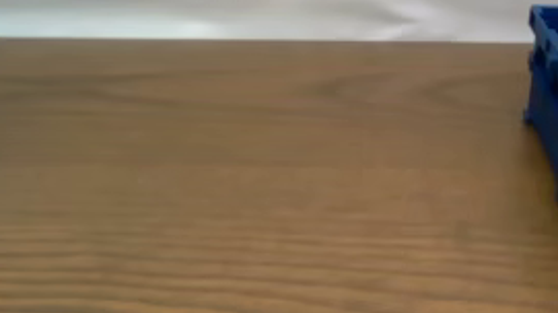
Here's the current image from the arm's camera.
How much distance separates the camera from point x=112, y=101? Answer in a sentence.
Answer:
Point x=112, y=101 appears at a camera distance of 53.8 cm.
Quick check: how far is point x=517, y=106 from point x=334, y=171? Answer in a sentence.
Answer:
In the real scene, point x=517, y=106 and point x=334, y=171 are separated by 16.6 cm, point to point.
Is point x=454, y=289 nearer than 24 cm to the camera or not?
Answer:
no
